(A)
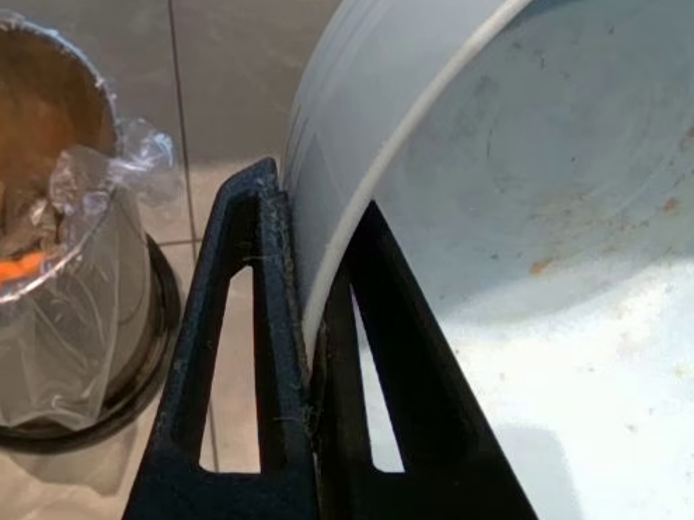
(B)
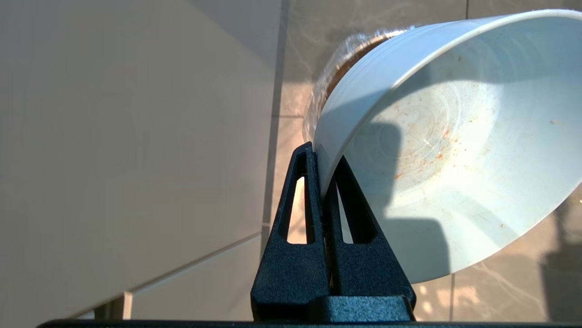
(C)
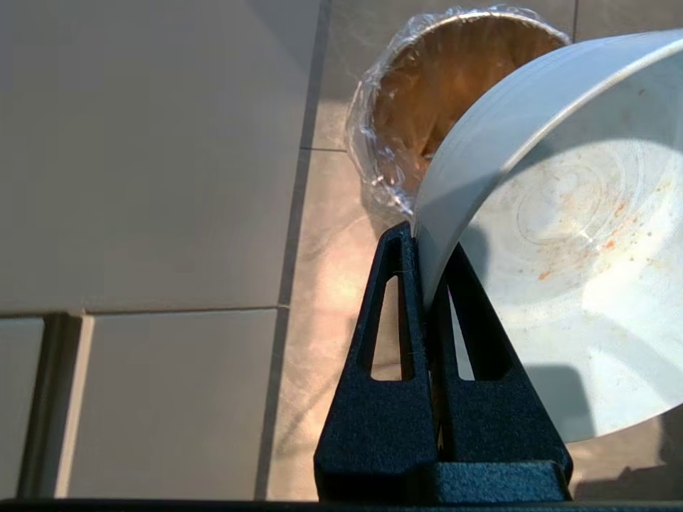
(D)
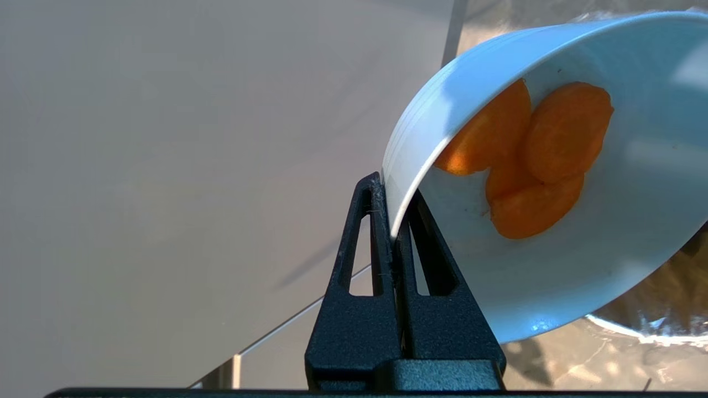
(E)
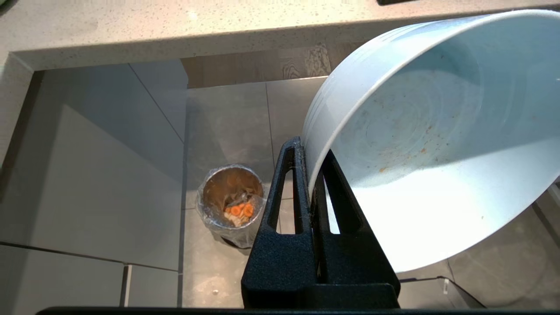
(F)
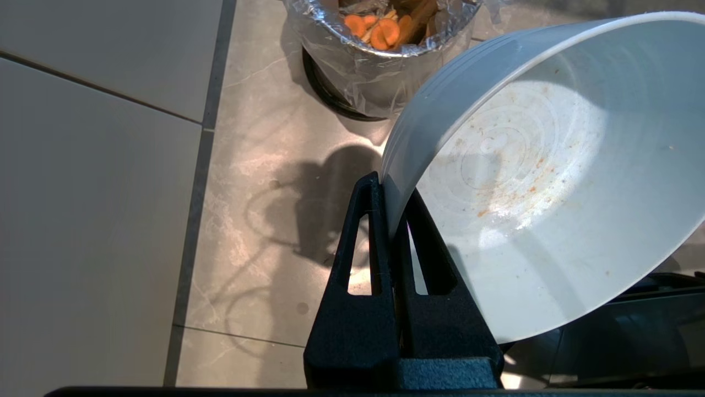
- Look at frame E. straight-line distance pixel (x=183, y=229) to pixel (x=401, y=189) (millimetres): 1034
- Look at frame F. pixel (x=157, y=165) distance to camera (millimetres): 416
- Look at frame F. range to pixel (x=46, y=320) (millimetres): 287
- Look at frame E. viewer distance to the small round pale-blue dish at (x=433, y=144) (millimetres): 206
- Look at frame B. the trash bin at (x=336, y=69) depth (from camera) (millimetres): 341
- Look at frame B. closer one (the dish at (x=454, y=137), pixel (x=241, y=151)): dish at (x=454, y=137)
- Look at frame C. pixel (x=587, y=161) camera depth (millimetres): 149
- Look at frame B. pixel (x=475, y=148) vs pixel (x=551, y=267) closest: pixel (x=475, y=148)
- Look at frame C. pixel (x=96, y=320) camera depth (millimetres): 288
